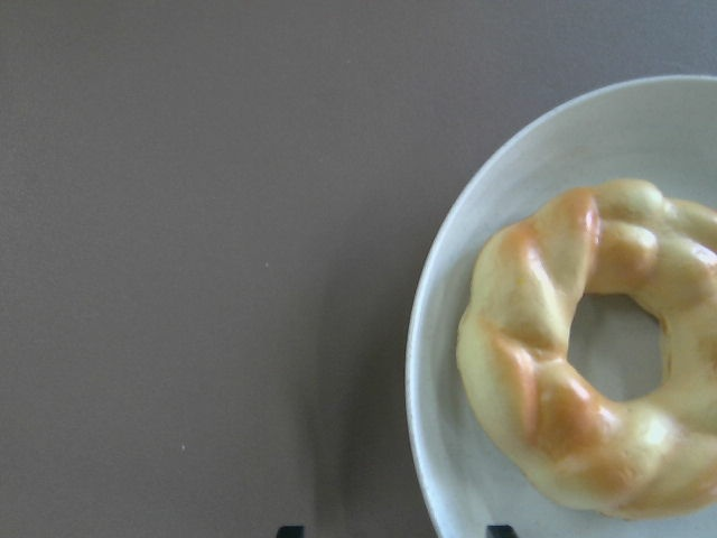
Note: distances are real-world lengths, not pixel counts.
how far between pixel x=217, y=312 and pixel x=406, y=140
9.0 cm
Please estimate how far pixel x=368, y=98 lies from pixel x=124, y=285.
10.8 cm
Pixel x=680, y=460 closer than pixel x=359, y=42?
yes
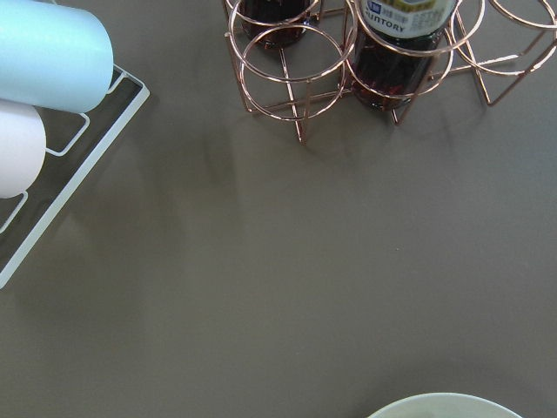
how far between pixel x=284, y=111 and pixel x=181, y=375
24.9 cm
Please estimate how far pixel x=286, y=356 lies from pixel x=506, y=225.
21.9 cm
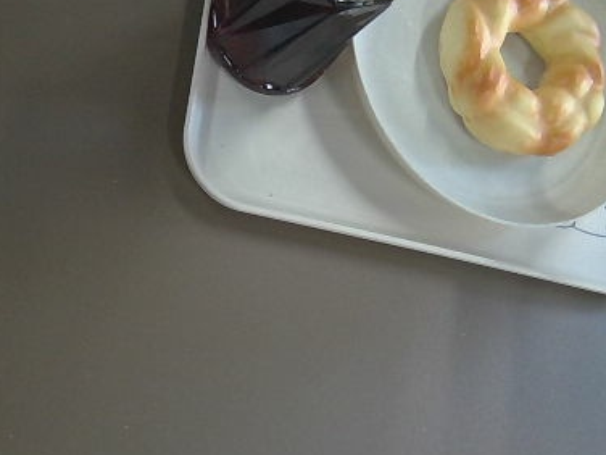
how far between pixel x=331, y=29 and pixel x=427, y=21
13.7 cm
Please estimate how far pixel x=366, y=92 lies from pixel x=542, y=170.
12.3 cm
